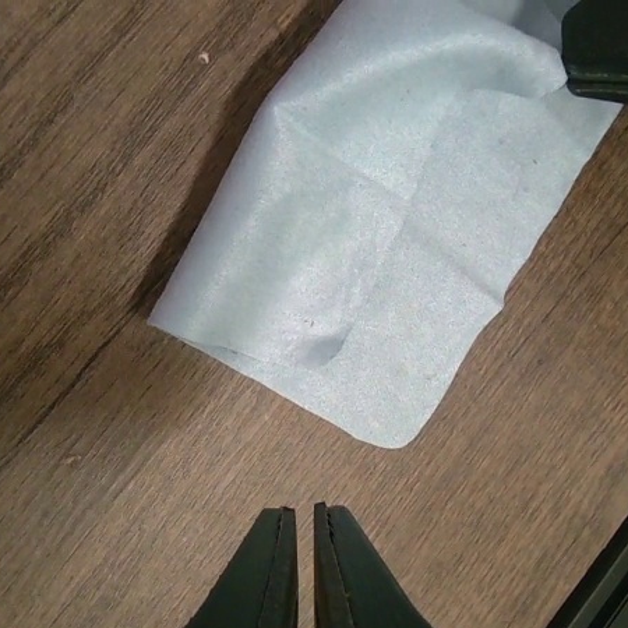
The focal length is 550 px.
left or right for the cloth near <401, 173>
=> right
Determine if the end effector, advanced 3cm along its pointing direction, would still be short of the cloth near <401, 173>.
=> yes
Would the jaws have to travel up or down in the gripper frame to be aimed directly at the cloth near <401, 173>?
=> up
